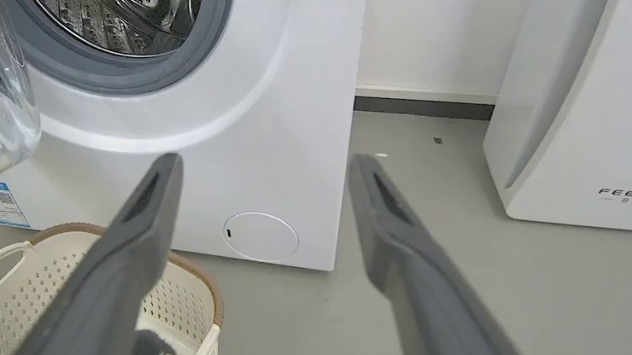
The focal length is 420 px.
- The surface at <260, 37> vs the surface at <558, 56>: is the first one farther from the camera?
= Nope
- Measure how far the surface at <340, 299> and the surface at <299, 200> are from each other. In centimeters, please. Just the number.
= 19.5
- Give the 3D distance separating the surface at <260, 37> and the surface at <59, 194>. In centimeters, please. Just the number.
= 42.5
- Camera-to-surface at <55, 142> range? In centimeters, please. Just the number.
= 53.8
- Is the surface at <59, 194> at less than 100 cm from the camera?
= Yep
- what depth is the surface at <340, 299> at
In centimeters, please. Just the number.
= 67.2
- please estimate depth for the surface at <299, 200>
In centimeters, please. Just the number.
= 56.9
